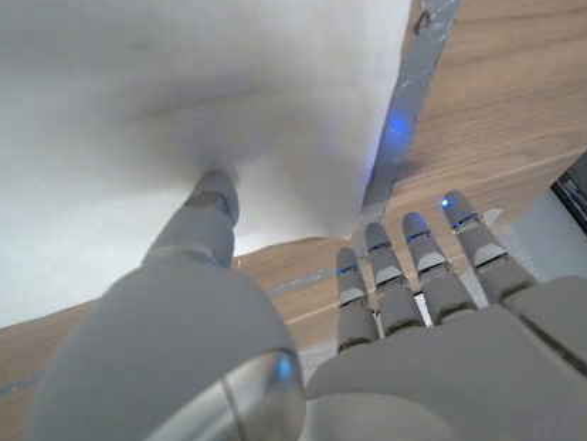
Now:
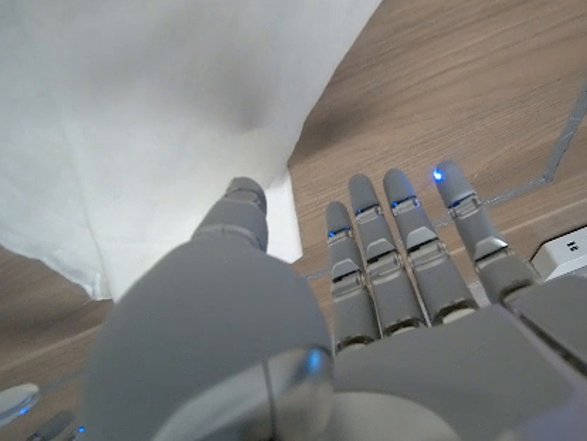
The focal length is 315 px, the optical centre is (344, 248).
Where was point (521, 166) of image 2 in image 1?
[319, 248]
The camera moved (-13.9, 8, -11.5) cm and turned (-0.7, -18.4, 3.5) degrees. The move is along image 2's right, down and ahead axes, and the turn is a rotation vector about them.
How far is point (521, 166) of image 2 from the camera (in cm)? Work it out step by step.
Match in image 1: (319, 248)
Lens distortion: small, but non-square pixels can throw off triangulation
Depth by eye: about 35.3 cm
